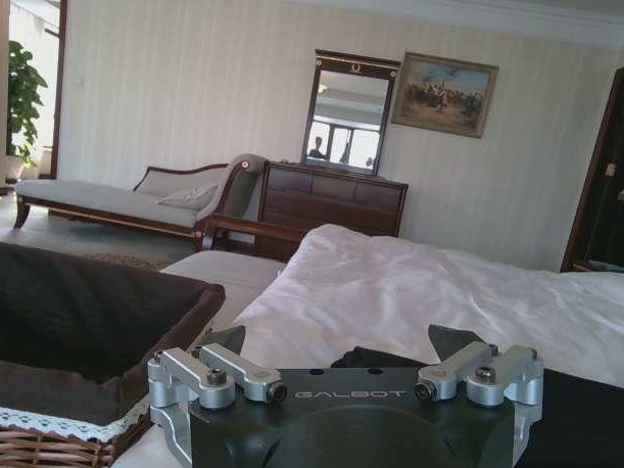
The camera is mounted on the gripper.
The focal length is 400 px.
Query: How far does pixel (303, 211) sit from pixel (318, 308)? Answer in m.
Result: Roughly 2.58 meters.
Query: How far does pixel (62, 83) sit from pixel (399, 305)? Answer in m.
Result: Roughly 4.01 meters.
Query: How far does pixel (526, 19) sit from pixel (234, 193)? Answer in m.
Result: Roughly 2.80 meters.
